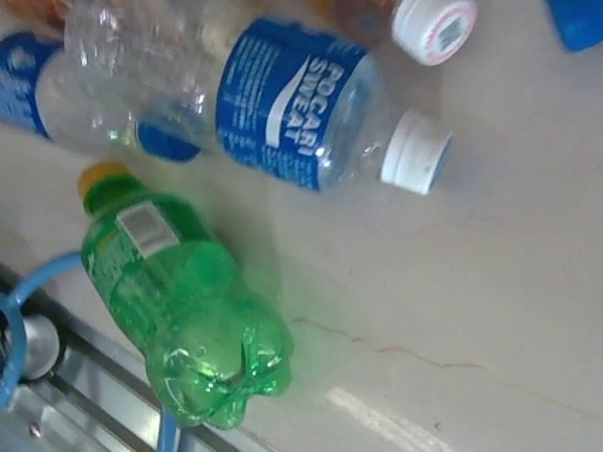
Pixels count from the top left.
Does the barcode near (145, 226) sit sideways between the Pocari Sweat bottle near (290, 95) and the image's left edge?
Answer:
yes
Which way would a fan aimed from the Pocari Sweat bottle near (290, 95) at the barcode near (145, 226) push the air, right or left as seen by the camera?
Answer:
left
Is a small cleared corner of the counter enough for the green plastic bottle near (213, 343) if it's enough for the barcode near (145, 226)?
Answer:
no
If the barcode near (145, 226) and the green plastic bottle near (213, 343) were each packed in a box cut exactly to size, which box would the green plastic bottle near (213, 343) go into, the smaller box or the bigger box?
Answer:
the bigger box
